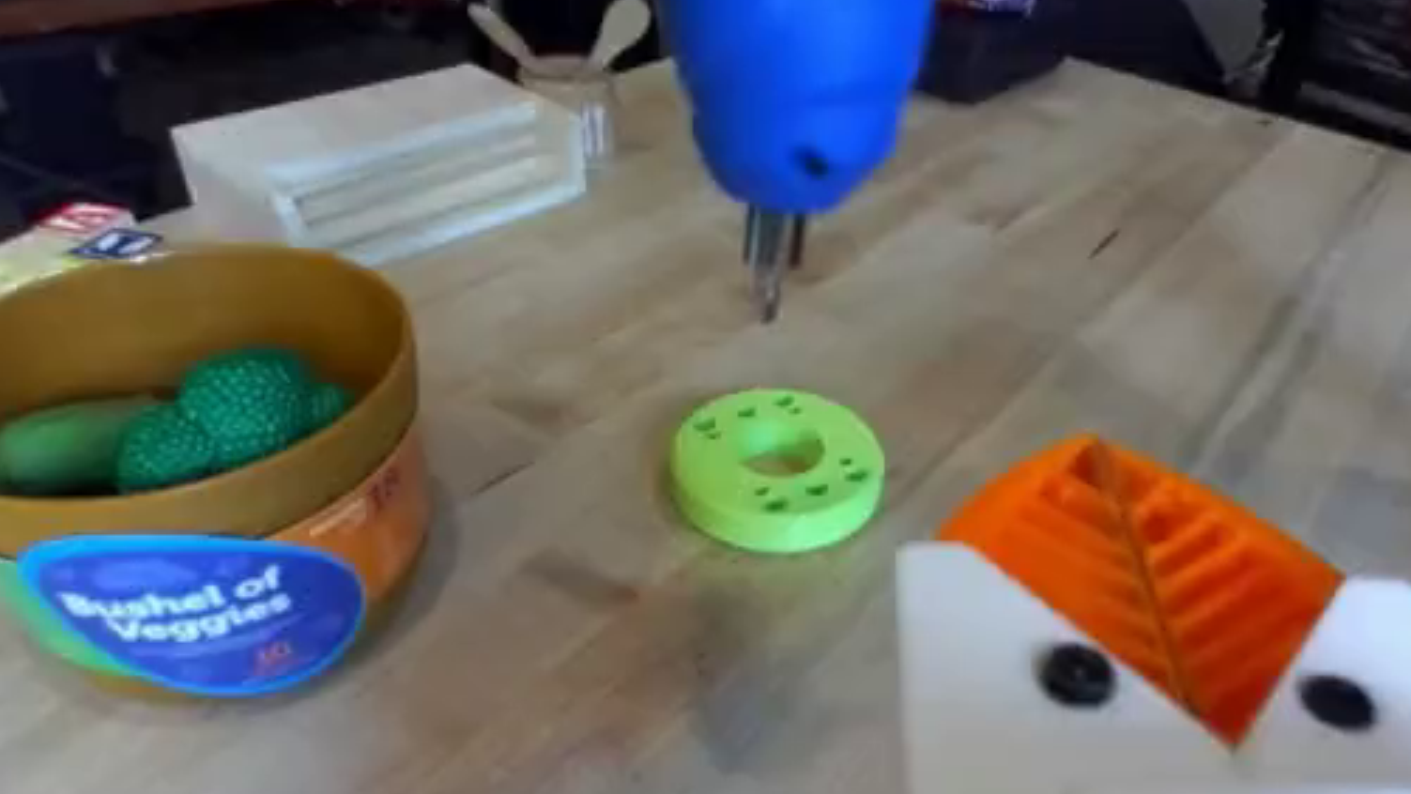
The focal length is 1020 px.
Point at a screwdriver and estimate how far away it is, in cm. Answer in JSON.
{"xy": [798, 52], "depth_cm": 15.6}
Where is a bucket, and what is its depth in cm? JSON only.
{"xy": [190, 477], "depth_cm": 27.5}
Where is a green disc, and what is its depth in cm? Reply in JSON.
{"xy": [773, 463], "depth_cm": 43.3}
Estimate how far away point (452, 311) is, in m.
0.521
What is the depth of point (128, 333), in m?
0.352
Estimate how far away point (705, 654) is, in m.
0.357
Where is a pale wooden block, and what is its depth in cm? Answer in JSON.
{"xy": [387, 159], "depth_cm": 54.5}
